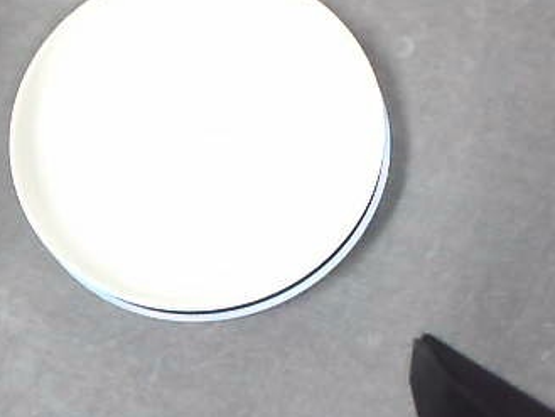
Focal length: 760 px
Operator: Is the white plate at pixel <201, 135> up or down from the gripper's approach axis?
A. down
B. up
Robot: A. down
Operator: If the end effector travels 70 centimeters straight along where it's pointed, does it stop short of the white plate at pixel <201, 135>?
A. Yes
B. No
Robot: B. No
